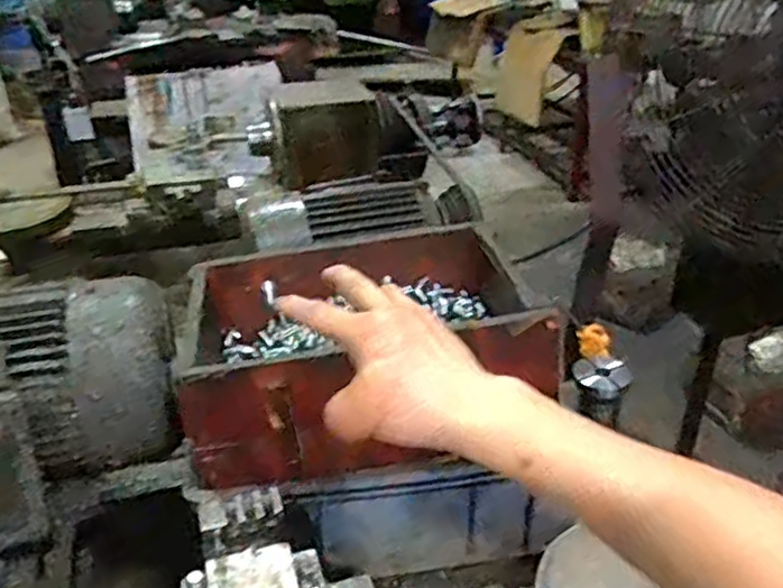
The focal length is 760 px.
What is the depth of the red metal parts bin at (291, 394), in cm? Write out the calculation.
Opposite edges: (176, 382), (564, 321)
True size ≈ 41.6 cm
Apparent size = sqrt((564 - 176)^2 + (382 - 321)^2) = 393 px
Depth = focal length * true size / apparent size = 760 * 41.6 / 393 = 80.4 cm
